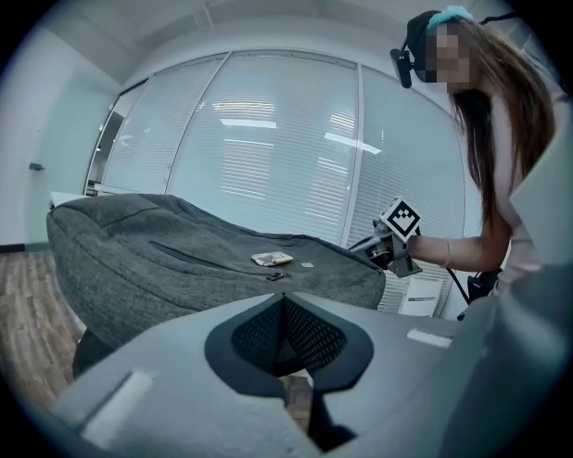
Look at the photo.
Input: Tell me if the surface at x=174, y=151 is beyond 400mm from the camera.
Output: Yes
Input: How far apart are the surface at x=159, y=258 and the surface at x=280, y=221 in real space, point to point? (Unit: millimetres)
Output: 631
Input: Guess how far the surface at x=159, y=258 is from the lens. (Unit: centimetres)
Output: 9.6
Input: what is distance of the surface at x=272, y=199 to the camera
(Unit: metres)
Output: 0.715
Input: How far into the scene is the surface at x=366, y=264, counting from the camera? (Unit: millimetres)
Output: 215
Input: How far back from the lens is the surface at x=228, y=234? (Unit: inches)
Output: 12.1
